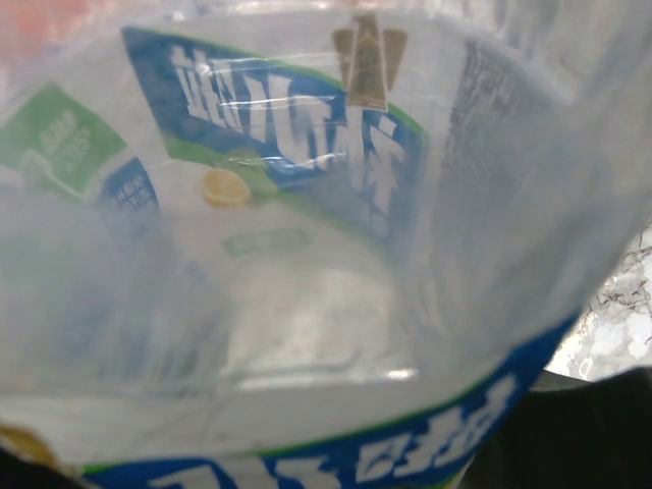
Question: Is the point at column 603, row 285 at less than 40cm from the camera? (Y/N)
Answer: Y

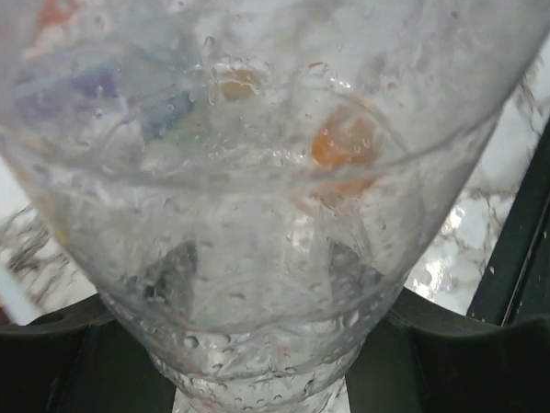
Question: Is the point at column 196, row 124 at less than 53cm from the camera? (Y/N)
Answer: Y

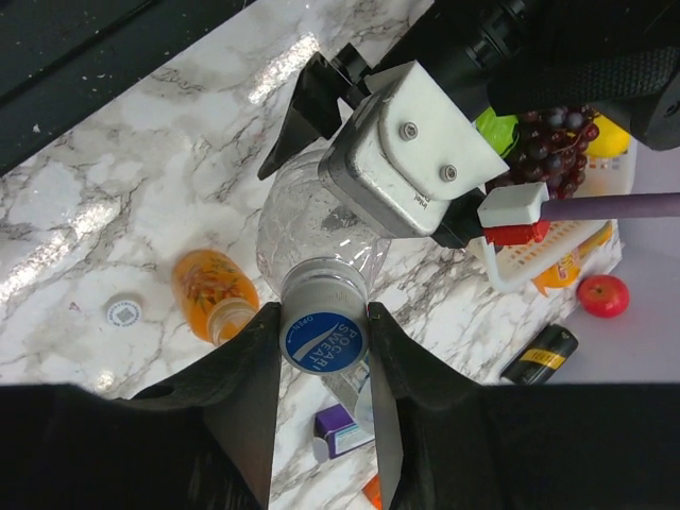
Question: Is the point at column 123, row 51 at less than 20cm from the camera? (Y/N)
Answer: N

